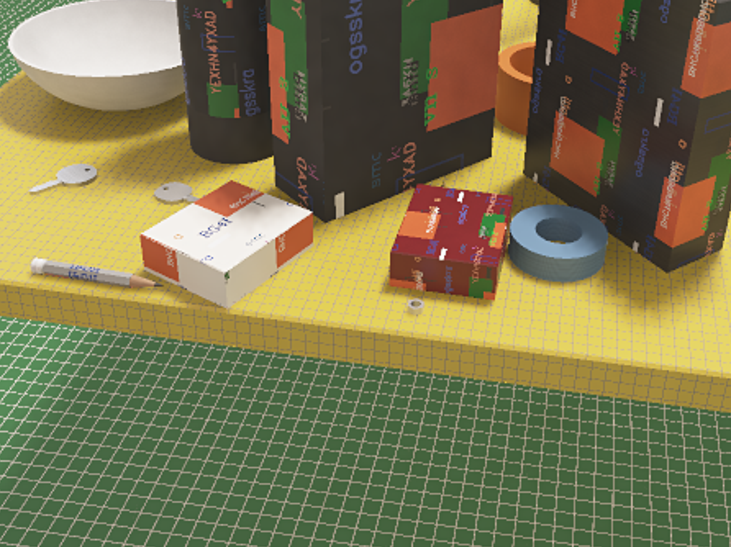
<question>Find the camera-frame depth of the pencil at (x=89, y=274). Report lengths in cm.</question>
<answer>Maybe 65.3 cm.</answer>
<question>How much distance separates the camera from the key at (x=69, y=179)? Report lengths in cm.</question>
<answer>Roughly 75.5 cm from the viewpoint.</answer>
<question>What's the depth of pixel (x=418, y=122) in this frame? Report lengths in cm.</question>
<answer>72.1 cm.</answer>
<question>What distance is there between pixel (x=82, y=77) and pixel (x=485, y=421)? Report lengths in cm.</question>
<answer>That's roughly 87.7 cm.</answer>
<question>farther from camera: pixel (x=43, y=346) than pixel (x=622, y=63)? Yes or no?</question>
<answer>Yes</answer>
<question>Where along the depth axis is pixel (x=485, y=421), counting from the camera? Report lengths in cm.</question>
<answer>About 147.9 cm.</answer>
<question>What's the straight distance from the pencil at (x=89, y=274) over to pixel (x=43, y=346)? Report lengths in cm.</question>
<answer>It comes to 103.2 cm.</answer>
